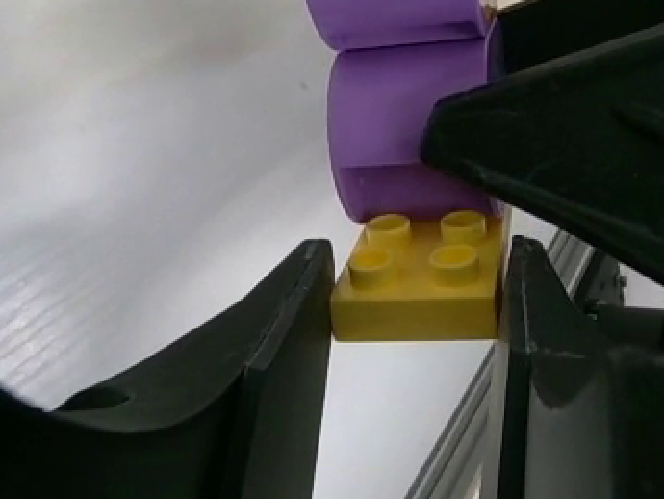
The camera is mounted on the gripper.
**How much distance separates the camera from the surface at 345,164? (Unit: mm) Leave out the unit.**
151

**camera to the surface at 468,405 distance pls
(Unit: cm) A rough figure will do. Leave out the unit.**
41

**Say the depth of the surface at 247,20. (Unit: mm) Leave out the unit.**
263

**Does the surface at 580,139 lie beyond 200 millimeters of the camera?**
No

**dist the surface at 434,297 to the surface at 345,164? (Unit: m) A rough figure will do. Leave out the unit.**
0.04

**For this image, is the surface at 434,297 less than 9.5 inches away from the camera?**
Yes

